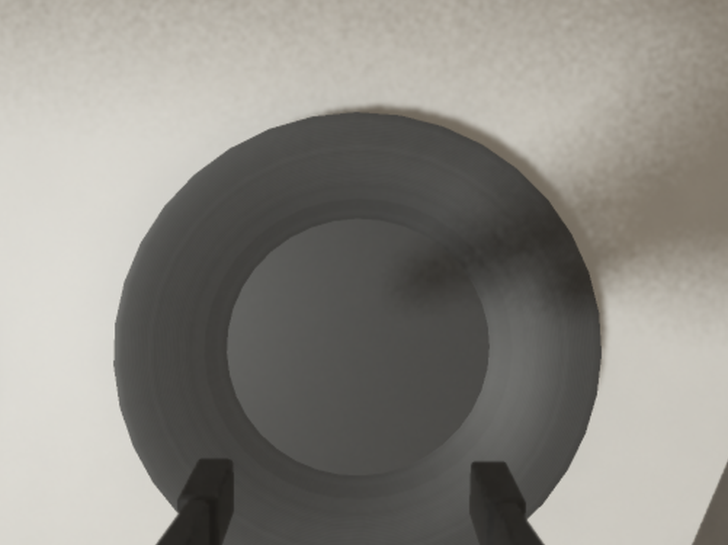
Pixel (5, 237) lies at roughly 235 mm from the camera.
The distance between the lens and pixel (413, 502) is 251 mm.
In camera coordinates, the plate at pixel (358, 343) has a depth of 244 mm.
